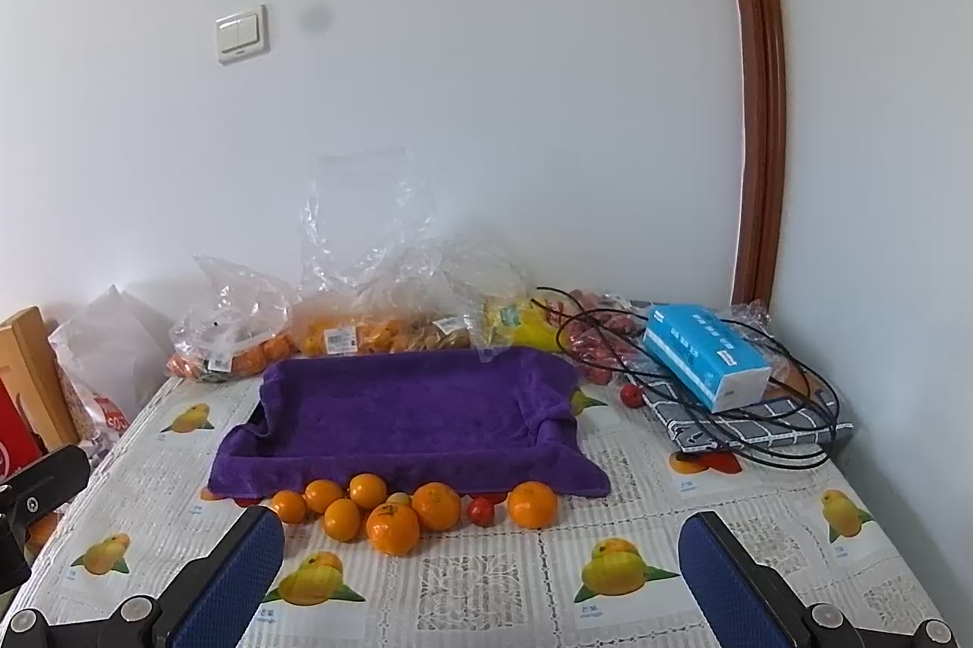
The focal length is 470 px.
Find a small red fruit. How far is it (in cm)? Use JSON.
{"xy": [482, 511], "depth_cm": 38.4}
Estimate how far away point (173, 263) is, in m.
0.688
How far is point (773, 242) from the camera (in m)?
0.623
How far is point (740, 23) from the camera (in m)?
0.490
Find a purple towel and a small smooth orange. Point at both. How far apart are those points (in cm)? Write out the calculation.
Purple towel: at (415, 418), depth ~ 52.4 cm
Small smooth orange: at (529, 504), depth ~ 37.4 cm
Difference in the image plane ~ 12.9 cm
Depth difference = 52.4 - 37.4 = 15.0 cm
Distance = sqrt(difference in the image plane**2 + depth difference**2) = sqrt(12.9**2 + 15.0**2) = 19.8 cm
